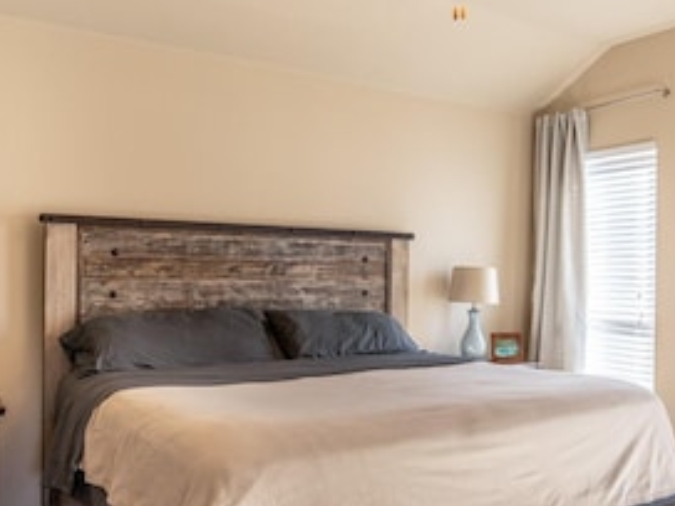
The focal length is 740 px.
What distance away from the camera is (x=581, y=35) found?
4.67 m

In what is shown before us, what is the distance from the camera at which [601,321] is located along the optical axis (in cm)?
481

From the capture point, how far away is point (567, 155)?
195 inches

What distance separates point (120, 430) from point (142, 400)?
13 cm

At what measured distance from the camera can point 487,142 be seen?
5238 millimetres

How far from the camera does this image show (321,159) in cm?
461

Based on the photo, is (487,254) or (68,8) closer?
(68,8)

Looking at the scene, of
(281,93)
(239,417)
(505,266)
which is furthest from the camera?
(505,266)

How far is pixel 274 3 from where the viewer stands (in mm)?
3996

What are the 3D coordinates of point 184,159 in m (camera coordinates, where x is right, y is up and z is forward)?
(-0.82, 0.50, 4.20)

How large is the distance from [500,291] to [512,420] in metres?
2.93

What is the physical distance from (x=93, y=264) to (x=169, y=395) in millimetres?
1400

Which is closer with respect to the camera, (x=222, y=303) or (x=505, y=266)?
(x=222, y=303)

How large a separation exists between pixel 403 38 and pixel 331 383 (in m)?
2.38

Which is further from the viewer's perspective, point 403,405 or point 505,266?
point 505,266

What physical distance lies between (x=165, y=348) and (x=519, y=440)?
1.89m

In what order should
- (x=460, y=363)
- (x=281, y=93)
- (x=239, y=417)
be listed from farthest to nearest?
(x=281, y=93) > (x=460, y=363) > (x=239, y=417)

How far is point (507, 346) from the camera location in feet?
16.3

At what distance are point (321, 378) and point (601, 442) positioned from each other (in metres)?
1.18

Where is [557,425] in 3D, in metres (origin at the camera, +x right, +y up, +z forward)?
(0.76, -0.59, 2.43)

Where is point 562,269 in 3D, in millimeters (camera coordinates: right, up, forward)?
(1562, -115, 4949)

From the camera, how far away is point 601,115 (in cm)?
483

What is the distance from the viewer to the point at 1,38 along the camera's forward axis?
3784 mm
